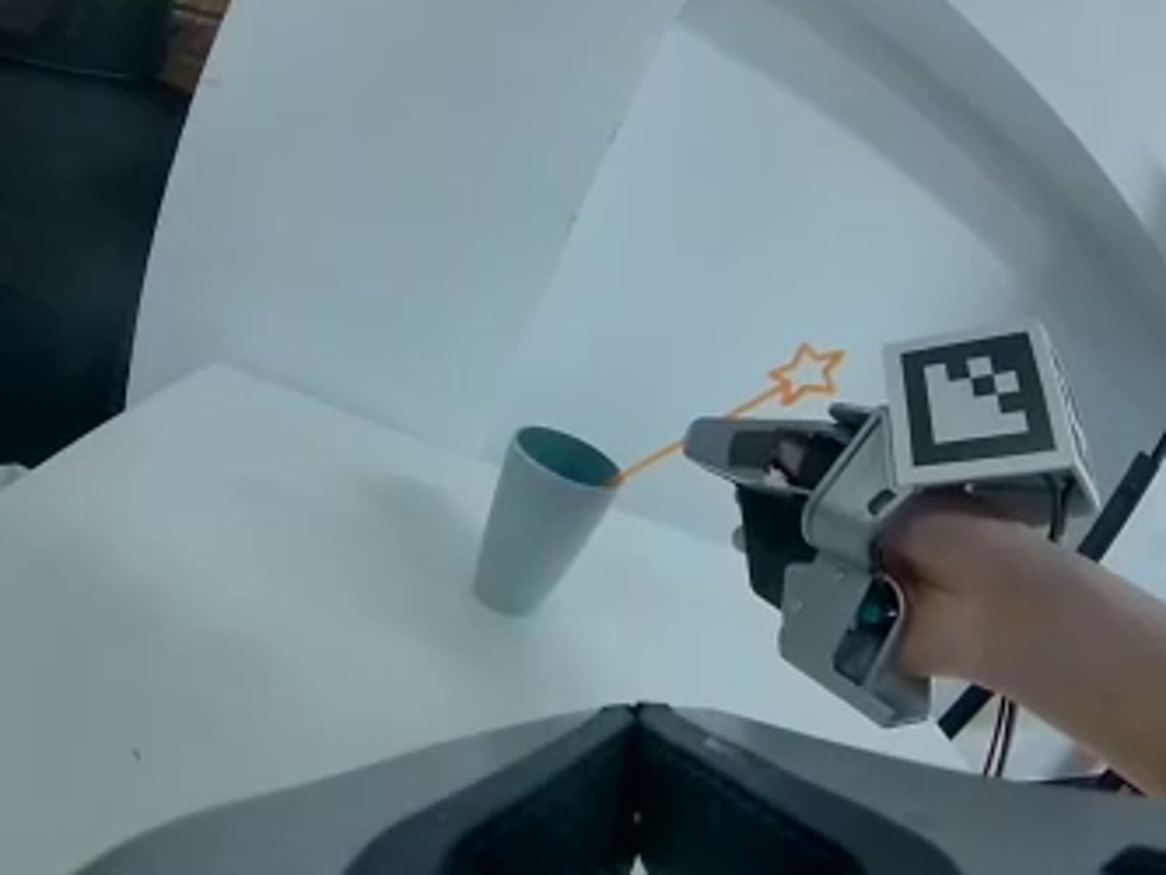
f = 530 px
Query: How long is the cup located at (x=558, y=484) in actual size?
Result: 13.4 cm
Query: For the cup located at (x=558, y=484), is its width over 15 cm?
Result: no
